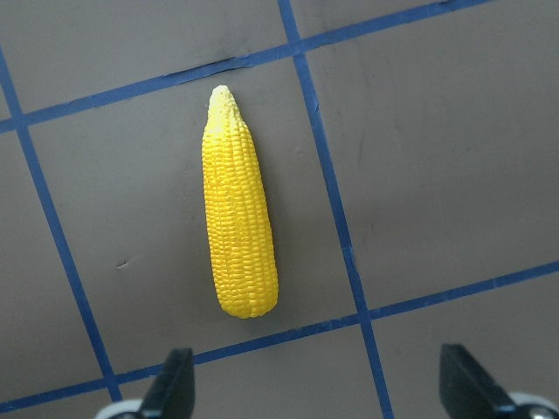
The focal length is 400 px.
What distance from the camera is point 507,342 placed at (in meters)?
0.369

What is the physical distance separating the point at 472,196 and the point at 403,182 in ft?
0.203

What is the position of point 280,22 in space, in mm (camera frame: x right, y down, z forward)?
(-2, -150, 324)

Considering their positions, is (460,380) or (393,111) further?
(393,111)

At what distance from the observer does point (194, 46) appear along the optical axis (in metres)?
0.326

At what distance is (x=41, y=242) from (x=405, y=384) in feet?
1.144

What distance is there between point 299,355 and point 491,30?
322 millimetres

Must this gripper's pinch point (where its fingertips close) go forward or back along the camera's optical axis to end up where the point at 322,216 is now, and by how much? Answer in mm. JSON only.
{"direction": "forward", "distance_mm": 188}

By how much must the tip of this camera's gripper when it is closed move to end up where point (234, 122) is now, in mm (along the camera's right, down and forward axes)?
(-49, -123, 143)

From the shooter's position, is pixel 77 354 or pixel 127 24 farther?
pixel 77 354

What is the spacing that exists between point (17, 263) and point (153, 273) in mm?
117

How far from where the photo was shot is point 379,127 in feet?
1.110

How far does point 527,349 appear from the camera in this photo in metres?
0.371

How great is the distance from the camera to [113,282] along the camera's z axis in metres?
0.353

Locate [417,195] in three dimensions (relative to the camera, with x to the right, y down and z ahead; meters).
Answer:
(0.115, -0.012, 0.348)

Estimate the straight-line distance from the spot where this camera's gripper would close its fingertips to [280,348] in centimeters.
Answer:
21.7

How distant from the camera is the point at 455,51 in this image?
13.01 inches

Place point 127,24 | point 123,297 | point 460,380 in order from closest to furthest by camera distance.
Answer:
point 460,380, point 127,24, point 123,297

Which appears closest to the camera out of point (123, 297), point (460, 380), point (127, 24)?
point (460, 380)

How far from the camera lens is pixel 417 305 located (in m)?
0.362

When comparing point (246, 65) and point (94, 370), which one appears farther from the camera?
point (94, 370)

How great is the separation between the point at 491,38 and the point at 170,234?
0.313 metres

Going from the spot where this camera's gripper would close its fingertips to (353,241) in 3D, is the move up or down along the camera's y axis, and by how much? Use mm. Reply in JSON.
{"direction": "up", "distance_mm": 30}

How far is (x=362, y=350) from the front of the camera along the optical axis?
14.47 inches

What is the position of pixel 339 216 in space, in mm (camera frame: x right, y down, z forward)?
(48, 6, 349)

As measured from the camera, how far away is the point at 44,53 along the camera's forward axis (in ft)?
1.064

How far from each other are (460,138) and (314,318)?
0.657 feet
